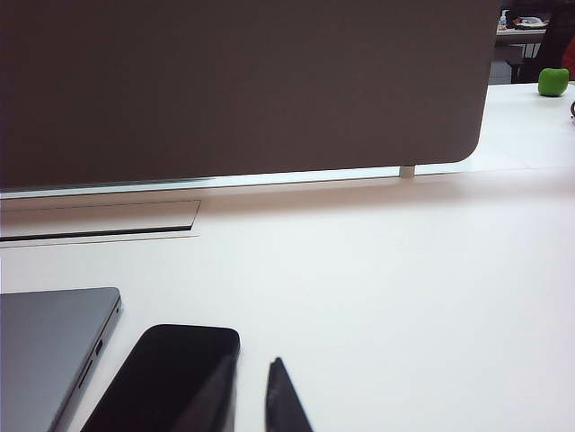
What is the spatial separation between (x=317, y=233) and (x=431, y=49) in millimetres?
292

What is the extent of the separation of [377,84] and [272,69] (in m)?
0.146

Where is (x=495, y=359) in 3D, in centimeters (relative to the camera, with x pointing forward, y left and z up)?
(30.7, -15.1, -10.8)

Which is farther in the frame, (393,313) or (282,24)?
(282,24)

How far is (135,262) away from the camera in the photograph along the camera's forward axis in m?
0.454

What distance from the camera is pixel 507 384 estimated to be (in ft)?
0.937

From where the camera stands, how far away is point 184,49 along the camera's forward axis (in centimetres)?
52.9

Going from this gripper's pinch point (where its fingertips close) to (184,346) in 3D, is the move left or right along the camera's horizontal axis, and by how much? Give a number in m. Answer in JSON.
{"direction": "left", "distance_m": 0.075}

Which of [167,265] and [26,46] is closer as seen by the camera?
[167,265]

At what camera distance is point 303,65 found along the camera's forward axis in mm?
546

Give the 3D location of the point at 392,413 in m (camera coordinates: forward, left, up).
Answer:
(0.269, -0.065, -0.130)

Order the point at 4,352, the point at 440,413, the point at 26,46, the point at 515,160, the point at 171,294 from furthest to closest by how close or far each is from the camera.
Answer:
the point at 515,160 > the point at 26,46 > the point at 171,294 > the point at 4,352 > the point at 440,413

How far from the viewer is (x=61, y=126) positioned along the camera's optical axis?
0.573 m

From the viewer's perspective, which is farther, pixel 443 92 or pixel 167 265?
pixel 443 92

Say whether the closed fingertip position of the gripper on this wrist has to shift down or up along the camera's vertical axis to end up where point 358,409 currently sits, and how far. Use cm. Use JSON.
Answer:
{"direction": "down", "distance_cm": 9.2}

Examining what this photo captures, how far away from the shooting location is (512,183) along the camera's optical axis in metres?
0.612

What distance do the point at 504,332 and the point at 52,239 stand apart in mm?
503

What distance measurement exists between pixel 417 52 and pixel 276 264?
343 mm

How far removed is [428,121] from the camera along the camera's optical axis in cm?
59.8

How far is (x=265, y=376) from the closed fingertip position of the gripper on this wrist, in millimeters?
222

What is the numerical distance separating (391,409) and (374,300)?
0.117 meters

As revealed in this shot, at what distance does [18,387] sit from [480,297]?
14.63 inches

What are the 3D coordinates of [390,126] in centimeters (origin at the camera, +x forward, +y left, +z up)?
(59.8, -14.3, 12.9)

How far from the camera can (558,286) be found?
38.3 cm

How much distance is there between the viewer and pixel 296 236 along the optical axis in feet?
1.614

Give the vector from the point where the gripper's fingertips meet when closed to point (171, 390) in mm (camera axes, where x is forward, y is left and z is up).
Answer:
(182, 73, -81)

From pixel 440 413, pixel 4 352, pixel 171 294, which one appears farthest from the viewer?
pixel 171 294
